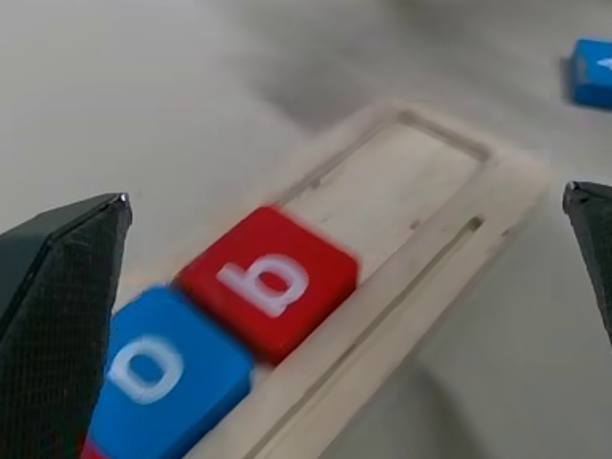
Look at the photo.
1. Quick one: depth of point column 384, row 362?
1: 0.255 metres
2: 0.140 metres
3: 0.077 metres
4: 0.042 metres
2
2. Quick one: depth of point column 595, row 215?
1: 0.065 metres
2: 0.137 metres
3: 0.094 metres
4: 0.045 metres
3
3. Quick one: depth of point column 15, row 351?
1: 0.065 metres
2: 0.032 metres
1
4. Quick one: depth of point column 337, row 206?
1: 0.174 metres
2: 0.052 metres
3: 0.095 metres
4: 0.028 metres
1
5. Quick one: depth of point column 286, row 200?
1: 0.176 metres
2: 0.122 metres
1
